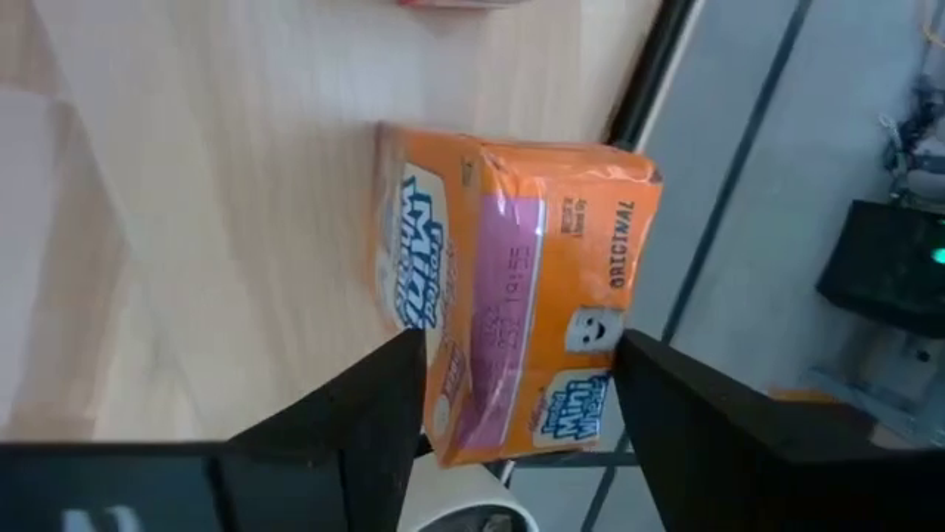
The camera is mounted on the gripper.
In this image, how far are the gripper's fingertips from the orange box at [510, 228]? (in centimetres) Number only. 3.5
